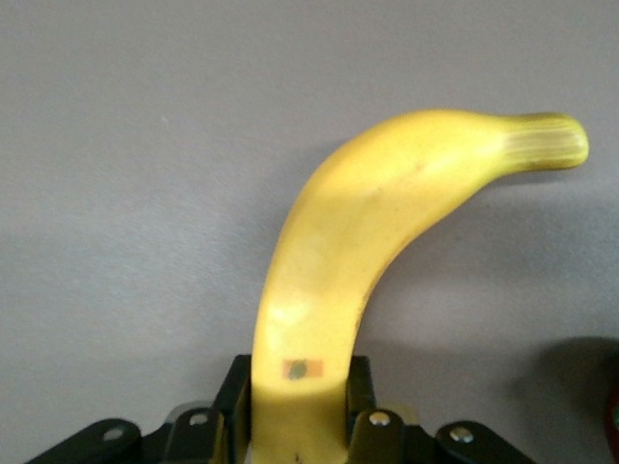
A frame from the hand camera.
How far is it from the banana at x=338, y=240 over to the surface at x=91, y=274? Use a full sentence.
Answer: Measured point to point, the banana at x=338, y=240 and the surface at x=91, y=274 are 11.5 cm apart.
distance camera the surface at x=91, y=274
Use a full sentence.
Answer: The distance between the lens and the surface at x=91, y=274 is 19.5 cm.
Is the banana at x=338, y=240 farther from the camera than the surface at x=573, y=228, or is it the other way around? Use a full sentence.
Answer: Of the banana at x=338, y=240 and the surface at x=573, y=228, the one with the larger depth is the surface at x=573, y=228.
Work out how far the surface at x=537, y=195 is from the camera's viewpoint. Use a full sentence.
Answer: The scene depth at the surface at x=537, y=195 is 17.6 cm.
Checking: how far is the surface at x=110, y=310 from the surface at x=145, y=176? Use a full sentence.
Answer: The straight-line distance between the surface at x=110, y=310 and the surface at x=145, y=176 is 5.6 cm.
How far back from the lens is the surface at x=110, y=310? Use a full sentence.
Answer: From the lens, the surface at x=110, y=310 is about 19.4 cm away.
